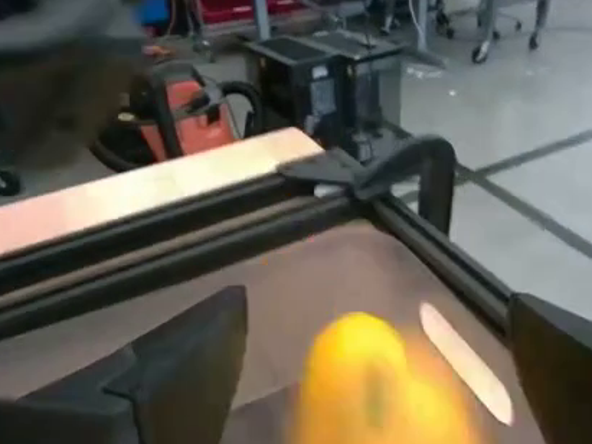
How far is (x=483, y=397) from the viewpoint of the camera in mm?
217

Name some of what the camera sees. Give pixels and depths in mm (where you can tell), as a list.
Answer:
- blurred yellow lemon (378, 391)
- black frame rails (353, 183): 357 mm

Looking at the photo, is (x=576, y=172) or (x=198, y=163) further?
(x=576, y=172)

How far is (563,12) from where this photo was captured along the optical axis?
12.049 ft

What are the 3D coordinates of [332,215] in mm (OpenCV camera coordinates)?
(28, -5, 355)

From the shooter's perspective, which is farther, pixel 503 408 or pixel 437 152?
pixel 437 152

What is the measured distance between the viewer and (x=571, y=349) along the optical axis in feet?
0.255

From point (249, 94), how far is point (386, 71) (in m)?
0.577

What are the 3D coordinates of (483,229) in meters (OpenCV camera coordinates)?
(0.687, 0.029, 1.655)

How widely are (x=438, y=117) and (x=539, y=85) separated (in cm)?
79.1

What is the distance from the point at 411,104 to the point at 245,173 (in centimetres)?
237.2

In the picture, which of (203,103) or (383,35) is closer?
(203,103)

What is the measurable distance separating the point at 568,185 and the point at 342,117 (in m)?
0.984

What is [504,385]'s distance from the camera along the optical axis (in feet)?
0.722

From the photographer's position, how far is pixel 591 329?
0.263 ft

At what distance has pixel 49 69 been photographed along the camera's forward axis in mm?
123

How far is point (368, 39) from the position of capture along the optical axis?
200.8 cm

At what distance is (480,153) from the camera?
82.88 inches
